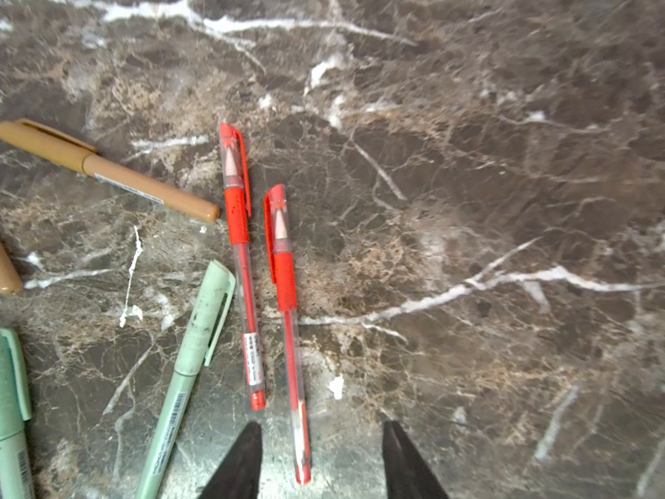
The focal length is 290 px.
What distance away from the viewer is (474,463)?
0.159 m

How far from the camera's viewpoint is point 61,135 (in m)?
0.165

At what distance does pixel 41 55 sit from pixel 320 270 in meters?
0.218

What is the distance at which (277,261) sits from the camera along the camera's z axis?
0.157 m

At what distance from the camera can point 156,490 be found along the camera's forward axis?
15.1 centimetres

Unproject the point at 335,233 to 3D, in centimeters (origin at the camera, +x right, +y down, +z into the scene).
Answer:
(0.1, -0.8, 16.7)

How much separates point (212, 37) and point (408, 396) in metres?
0.232

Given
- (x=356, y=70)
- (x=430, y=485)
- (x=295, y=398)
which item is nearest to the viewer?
(x=430, y=485)

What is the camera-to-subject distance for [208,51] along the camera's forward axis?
0.175 meters

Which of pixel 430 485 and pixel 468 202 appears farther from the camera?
pixel 468 202

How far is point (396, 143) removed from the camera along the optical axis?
171 mm

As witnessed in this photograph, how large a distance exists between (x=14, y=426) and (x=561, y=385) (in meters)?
0.299

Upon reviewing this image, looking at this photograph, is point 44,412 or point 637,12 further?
point 637,12

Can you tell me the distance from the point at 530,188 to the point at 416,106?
0.259 ft

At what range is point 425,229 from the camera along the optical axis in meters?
0.167

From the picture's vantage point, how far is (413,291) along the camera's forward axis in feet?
0.541

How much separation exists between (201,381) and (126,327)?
0.053 meters

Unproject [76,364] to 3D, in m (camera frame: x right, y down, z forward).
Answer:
(-0.149, 0.062, 0.161)

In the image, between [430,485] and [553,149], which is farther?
[553,149]

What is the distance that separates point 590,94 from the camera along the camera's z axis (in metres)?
0.175

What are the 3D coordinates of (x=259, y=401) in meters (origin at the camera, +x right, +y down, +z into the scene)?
(-0.040, 0.076, 0.153)

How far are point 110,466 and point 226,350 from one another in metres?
0.088

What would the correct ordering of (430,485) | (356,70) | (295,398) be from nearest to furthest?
(430,485)
(295,398)
(356,70)
